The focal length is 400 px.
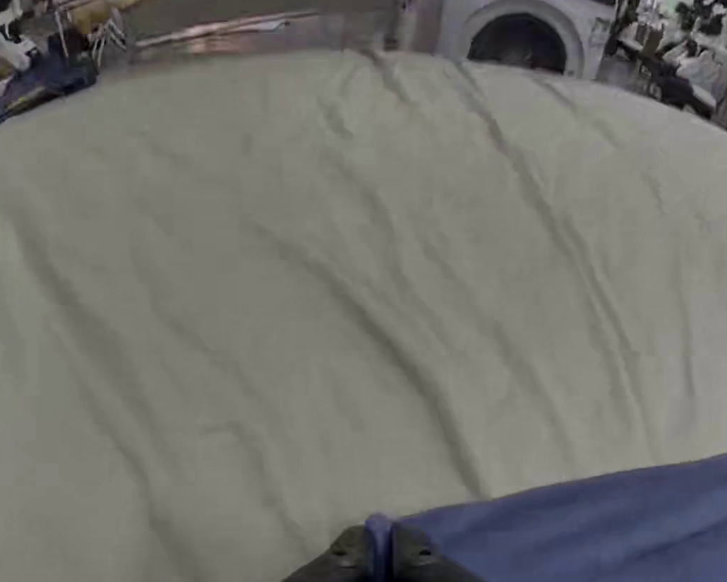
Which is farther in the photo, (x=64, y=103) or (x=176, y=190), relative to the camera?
(x=64, y=103)

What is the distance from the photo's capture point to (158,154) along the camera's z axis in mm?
370

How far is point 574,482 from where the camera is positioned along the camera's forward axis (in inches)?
6.91

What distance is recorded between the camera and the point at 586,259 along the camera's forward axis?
0.985 ft

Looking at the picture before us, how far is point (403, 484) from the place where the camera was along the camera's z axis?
6.99 inches

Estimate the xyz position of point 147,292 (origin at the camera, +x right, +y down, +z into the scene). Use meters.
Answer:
(-0.143, -0.003, 0.245)

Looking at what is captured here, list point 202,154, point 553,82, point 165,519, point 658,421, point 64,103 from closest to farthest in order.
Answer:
point 165,519, point 658,421, point 202,154, point 64,103, point 553,82

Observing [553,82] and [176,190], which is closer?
[176,190]

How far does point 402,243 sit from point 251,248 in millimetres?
108

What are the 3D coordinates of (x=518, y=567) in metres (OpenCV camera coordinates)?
(0.066, 0.115, 0.134)

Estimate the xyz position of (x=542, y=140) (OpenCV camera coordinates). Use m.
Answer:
(0.216, -0.191, 0.448)

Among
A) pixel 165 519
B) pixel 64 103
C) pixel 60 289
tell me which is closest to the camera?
pixel 165 519

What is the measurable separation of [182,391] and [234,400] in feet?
0.10

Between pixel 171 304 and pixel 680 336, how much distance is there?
0.38m

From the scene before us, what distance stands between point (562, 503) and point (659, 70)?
4.85 metres

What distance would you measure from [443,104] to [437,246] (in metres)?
0.30

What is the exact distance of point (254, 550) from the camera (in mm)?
150

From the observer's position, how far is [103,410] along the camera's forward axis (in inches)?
7.34

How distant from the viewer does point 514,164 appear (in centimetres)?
39.4

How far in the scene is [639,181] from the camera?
1.358 feet

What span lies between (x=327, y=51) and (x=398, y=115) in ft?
1.13

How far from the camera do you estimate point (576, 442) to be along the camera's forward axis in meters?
0.20

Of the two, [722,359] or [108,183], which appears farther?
[108,183]
